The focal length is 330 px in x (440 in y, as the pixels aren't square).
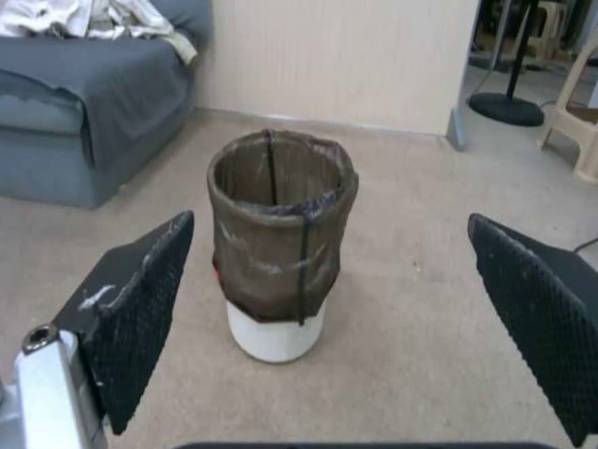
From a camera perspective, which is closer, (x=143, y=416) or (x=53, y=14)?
(x=143, y=416)

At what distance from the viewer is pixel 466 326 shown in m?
0.705

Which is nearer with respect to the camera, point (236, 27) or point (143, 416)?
point (143, 416)

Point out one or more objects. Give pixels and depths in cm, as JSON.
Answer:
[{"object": "trash can", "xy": [278, 241], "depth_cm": 47.8}]

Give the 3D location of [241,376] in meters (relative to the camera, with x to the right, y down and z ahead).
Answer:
(-0.099, 0.196, 0.573)

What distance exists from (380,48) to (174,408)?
4.271 ft

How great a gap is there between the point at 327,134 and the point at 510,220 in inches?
28.81

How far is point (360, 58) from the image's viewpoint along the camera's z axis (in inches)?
56.43

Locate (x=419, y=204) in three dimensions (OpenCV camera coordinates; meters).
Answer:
(0.383, -0.047, 1.072)

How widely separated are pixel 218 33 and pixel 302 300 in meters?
1.173

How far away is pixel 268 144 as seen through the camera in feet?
2.147

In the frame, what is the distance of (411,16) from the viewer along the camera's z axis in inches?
53.82

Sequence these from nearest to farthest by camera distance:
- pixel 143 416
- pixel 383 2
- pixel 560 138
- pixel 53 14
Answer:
pixel 143 416 → pixel 53 14 → pixel 383 2 → pixel 560 138

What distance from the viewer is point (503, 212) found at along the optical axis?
107.2 cm

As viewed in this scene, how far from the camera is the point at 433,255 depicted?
34.67 inches

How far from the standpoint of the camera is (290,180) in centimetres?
68.0

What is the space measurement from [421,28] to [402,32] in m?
0.077

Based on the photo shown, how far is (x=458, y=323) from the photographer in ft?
2.316
